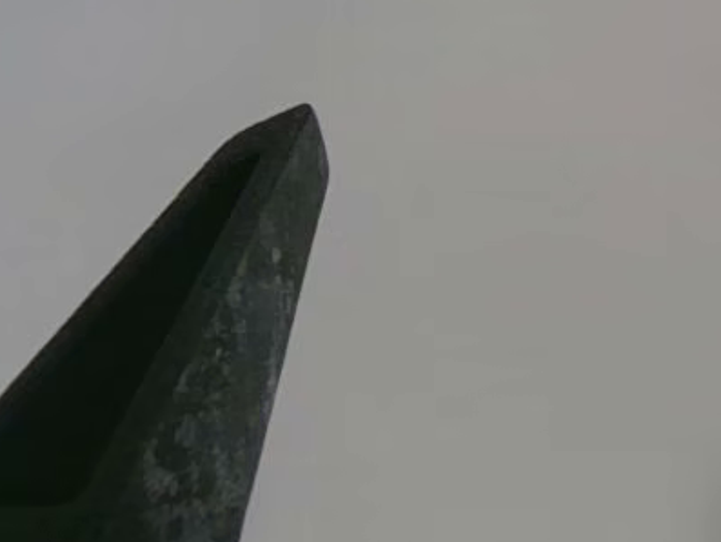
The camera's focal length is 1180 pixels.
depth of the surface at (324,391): 0.241 meters
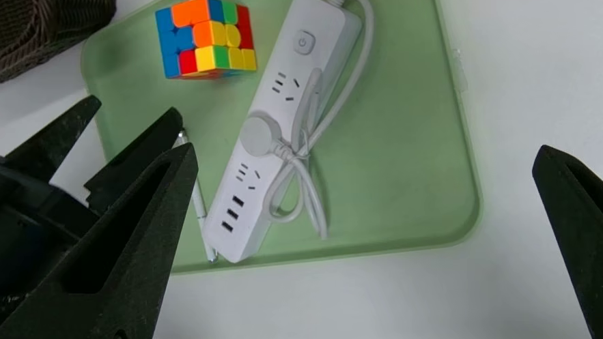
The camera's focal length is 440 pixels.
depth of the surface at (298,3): 0.337 meters
